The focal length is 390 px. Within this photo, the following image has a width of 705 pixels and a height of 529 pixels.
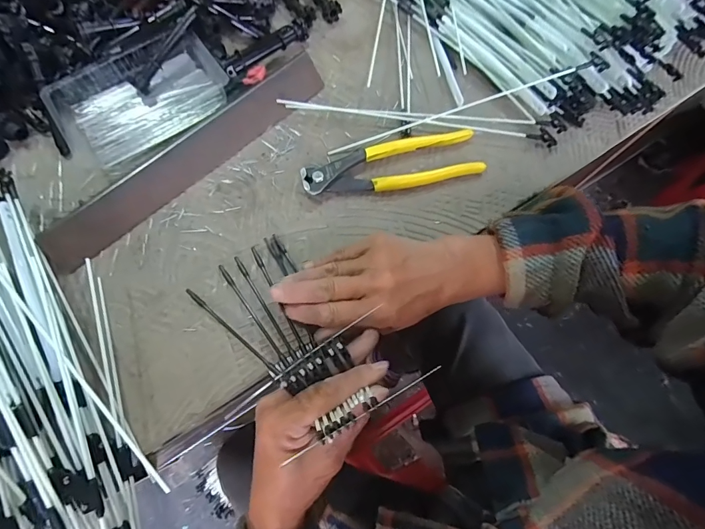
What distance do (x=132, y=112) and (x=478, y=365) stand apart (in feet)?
1.566

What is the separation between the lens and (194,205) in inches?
13.49

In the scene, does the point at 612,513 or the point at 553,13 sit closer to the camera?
the point at 612,513

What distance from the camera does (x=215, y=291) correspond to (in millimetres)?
320

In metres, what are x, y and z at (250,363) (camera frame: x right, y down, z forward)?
(-0.080, 0.077, 0.305)

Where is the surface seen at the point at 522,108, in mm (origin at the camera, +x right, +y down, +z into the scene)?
(166, -153, 381)

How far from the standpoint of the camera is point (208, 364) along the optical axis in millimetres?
305

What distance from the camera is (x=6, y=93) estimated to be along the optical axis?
35.3 cm

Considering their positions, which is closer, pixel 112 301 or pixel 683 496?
pixel 683 496

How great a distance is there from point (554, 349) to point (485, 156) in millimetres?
969

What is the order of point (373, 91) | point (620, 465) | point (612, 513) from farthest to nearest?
point (373, 91), point (620, 465), point (612, 513)

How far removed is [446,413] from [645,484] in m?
0.298

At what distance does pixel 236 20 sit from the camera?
0.391 meters

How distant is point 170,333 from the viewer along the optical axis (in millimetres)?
311

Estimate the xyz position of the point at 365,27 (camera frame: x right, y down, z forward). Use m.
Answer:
(0.014, -0.253, 0.414)

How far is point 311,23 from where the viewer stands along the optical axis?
1.339 feet

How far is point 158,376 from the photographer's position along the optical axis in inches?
11.84

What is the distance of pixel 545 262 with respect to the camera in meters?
0.289

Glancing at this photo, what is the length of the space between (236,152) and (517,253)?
26.0 centimetres

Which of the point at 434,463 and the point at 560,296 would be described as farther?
the point at 434,463

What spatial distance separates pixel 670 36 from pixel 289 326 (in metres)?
0.469

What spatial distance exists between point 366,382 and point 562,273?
0.162m

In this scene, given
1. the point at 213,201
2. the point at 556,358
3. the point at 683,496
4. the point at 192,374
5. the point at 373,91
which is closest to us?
the point at 683,496
